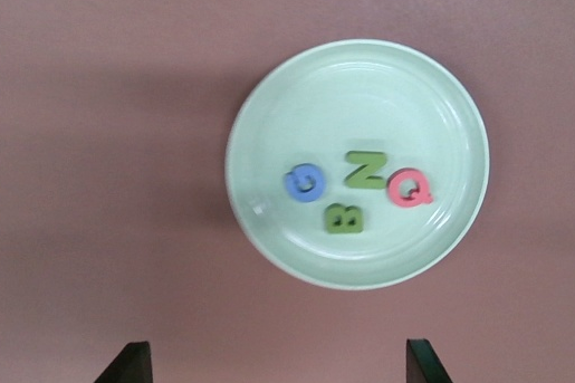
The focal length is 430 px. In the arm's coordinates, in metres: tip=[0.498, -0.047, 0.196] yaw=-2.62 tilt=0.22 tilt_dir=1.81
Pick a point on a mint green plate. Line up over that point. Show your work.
Mint green plate: at (345, 96)
Spot straight below the gripper: (305, 187)
Offset right in the picture ≈ 0.031 m
Offset up in the picture ≈ 0.071 m
Picture right, in the arm's axes = (cos(yaw), sin(yaw)) = (cos(-2.62), sin(-2.62)) = (-0.867, -0.498)
Picture up, in the arm's axes = (-sin(yaw), cos(yaw)) = (0.498, -0.867)
Move = offset right · picture right + offset up · picture up = 0.031 · (-0.867, -0.498) + 0.071 · (0.498, -0.867) = (0.008, -0.077) m
Target = tip + move = (0.498, -0.047) + (0.008, -0.077) = (0.506, -0.124) m
Length of the move = √(0.008² + (-0.077)²) = 0.077 m
Lined up before the move (within 0.02 m)? 0.077 ≥ 0.02, so no
